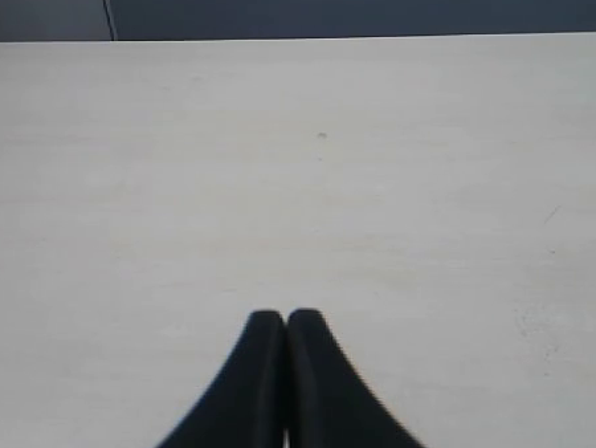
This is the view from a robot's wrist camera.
[request] What's the depth to the point at x=527, y=23?
A: 173.2cm
B: 92.4cm
[reply] B
[request] Let me know the depth of the point at x=94, y=420.
A: 7.5cm
B: 19.8cm
C: 12.2cm
D: 32.1cm
[reply] D
[request] So how far away from us is the point at x=8, y=252 in this picture?
A: 84.4cm
B: 42.6cm
[reply] B
[request] Who's farther from the camera here, the point at x=388, y=153 or the point at x=358, y=269?
A: the point at x=388, y=153
B: the point at x=358, y=269
[reply] A
[request] How far apart, point to point, are the point at x=527, y=23 and the point at x=388, y=153?
A: 34.9cm
B: 53.6cm
[reply] B
[request] Please estimate how far the point at x=358, y=269 lies from the point at x=94, y=420.
A: 11.1cm
B: 17.1cm
[reply] B
[request] Give the depth of the point at x=350, y=51 relative to the camera.
A: 32.8cm
B: 134.4cm
C: 66.4cm
[reply] C
[request] Quick one: depth of the point at x=416, y=263?
A: 20.7cm
B: 40.6cm
C: 10.6cm
D: 79.5cm
[reply] B
